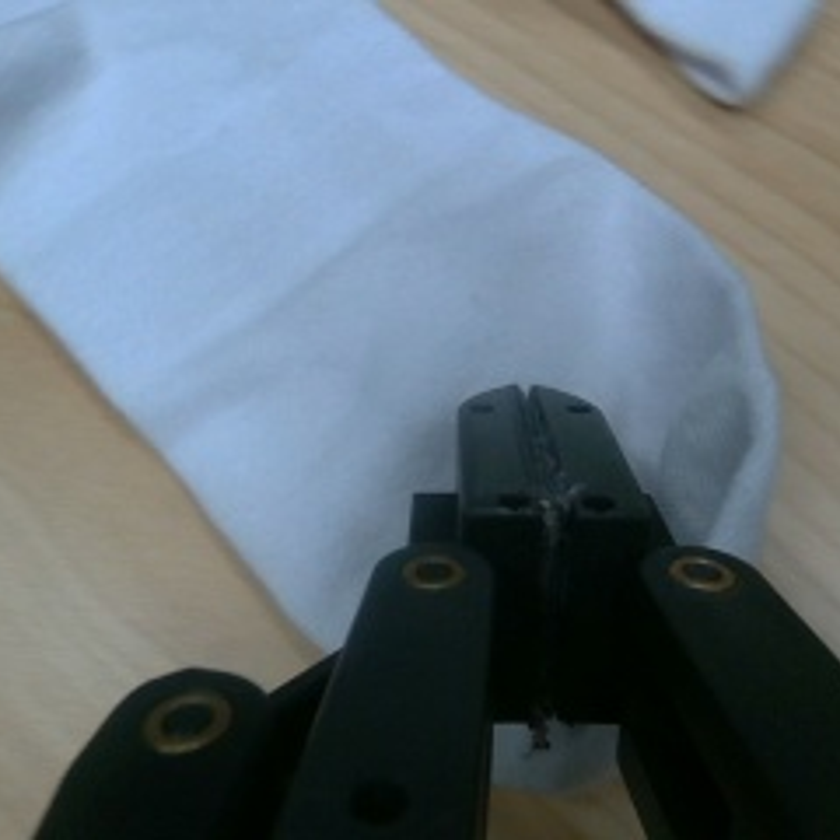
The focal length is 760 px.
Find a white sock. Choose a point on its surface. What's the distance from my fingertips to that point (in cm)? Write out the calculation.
Where the fingertips would meet: pixel (506, 463), depth ≈ 11.2 cm
White sock: pixel (306, 243), depth ≈ 11.2 cm
Forward = object depth − fingertip depth = 11.2 − 11.2 = 0.0 cm
Right of the fingertips ≈ -3.0 cm
Down from the fingertips ≈ -3.2 cm
Distance = √(forward² + right² + down²) = √(0.0² + (-3.0)² + (-3.2)²) = 4.4 cm
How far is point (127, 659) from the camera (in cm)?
10.8
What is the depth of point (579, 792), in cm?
8.4
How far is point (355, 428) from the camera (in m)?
0.10
